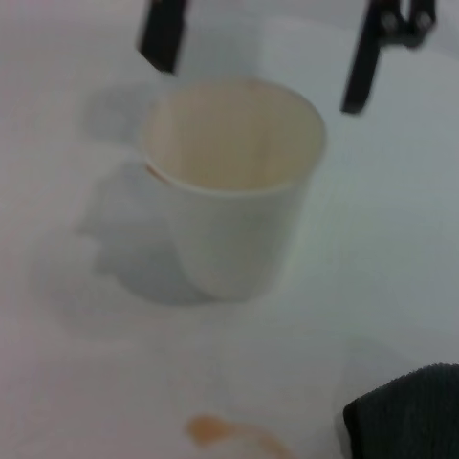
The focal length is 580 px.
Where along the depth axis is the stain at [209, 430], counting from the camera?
Close to 23.0 cm.

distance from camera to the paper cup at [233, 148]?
Looks like 25.2 cm.

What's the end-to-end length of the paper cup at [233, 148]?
9.0 cm.

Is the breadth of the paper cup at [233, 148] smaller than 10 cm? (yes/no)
Yes.

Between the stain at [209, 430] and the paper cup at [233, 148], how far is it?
About 11.6 cm, straight-line.

